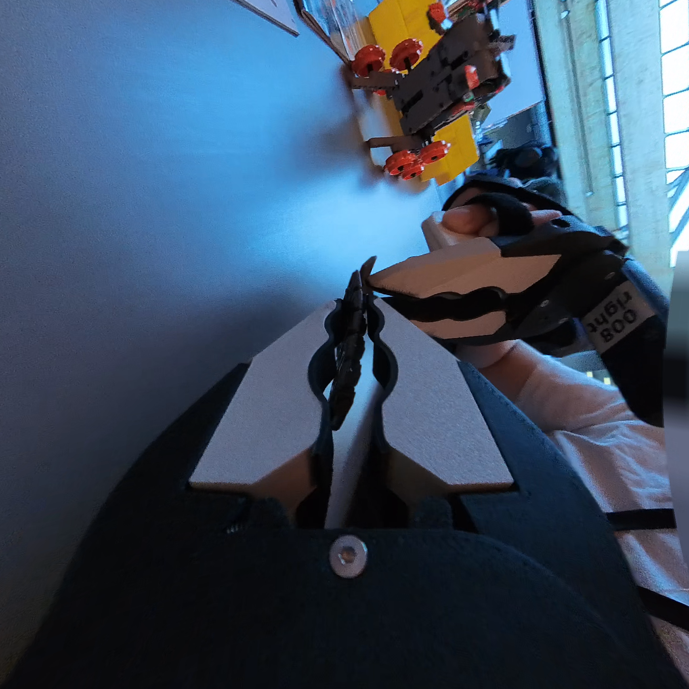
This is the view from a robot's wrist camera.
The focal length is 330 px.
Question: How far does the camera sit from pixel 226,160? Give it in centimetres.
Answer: 15.4cm

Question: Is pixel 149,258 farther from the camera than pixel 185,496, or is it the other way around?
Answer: Pixel 149,258

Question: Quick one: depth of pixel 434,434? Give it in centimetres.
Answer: 7.4cm

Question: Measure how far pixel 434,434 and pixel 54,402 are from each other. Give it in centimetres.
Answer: 9.3cm

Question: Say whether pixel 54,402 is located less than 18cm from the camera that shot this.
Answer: Yes

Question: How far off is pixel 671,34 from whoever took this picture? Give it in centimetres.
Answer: 433.0cm

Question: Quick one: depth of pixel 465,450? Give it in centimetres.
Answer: 7.0cm

